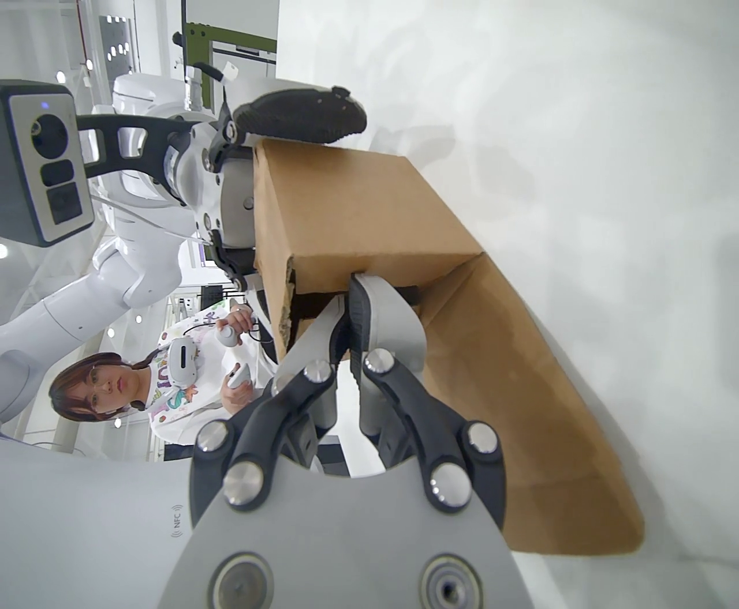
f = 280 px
the surface at (665, 307) or the carton @ (358, 202) in front = surface at (665, 307)
the surface at (562, 132) distance to camera (centimetres) = 8.2
the surface at (630, 360) depth value (centimetres) = 7.0
